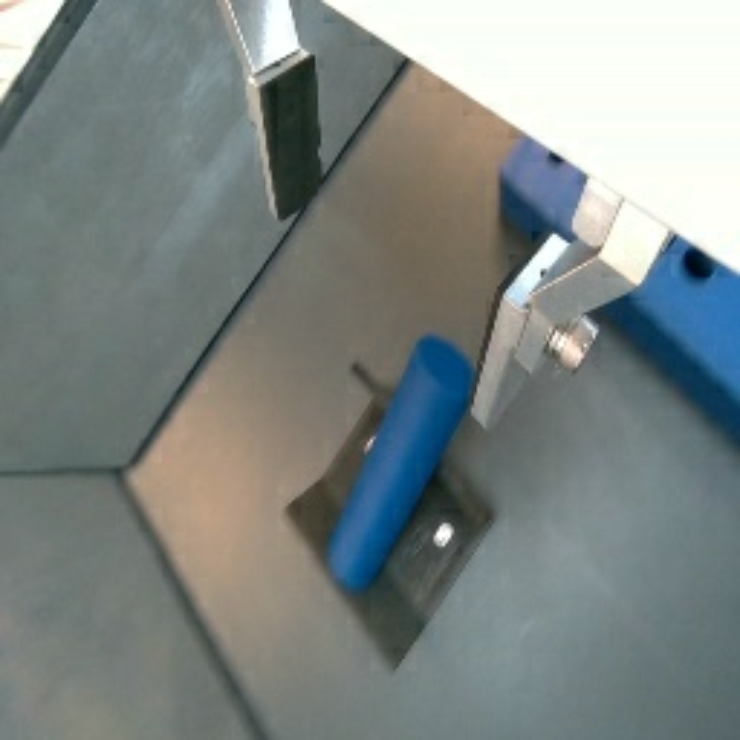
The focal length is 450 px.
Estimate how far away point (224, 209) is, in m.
0.413
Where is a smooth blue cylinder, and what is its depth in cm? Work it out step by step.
Location: (432, 397)
Edge pixels: (368, 451), (429, 478)
Size in pixels = sqrt((429 - 368)**2 + (478 - 451)**2) = 67 px
Real size ~ 4.0 cm
Depth = focal length * real size / size in pixels = 450 * 4.0 / 67 = 26.9 cm
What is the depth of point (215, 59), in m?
0.385
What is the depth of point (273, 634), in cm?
37.6
